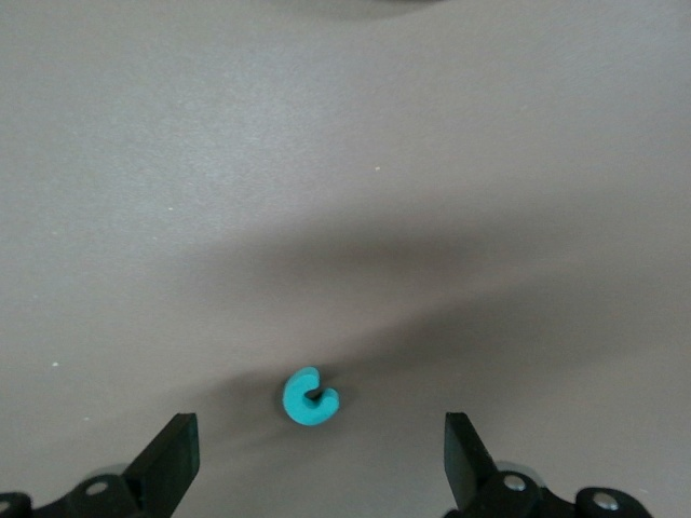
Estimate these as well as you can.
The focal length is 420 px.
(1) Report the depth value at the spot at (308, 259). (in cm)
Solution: 18.9 centimeters.
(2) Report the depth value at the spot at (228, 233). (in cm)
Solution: 18.3 centimeters.
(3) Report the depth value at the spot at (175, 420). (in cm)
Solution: 14.1 centimeters.
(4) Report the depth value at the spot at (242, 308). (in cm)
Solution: 18.9 centimeters.
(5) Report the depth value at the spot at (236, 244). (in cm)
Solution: 18.5 centimeters.
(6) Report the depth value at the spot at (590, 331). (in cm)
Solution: 20.7 centimeters.
